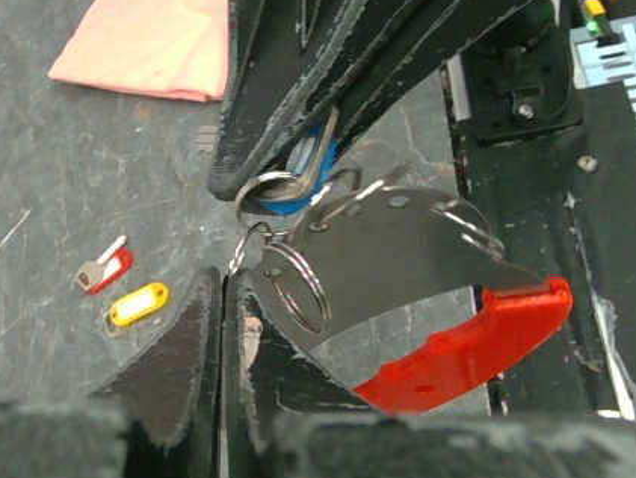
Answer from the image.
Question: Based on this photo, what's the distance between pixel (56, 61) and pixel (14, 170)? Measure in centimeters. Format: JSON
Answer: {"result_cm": 11.8}

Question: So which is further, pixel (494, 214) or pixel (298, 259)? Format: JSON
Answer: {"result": "pixel (494, 214)"}

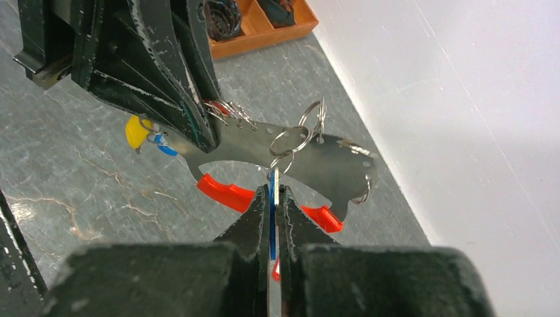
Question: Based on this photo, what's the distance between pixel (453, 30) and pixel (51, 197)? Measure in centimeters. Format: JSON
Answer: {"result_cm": 74.5}

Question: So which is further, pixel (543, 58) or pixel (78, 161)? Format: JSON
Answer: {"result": "pixel (543, 58)"}

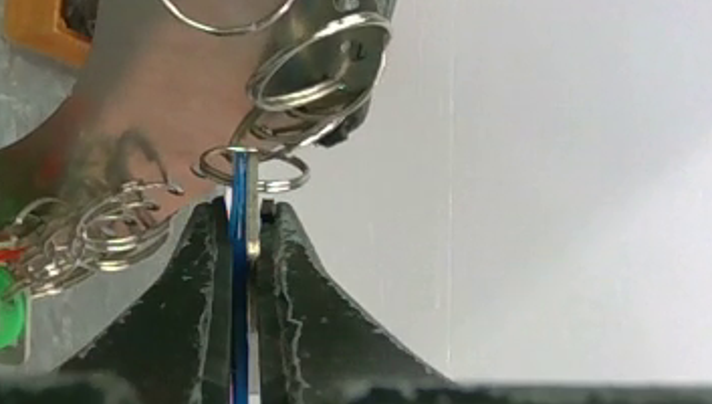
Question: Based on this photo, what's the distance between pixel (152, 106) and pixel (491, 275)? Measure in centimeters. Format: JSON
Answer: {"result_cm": 74.0}

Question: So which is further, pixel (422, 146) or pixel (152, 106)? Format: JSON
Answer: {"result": "pixel (422, 146)"}

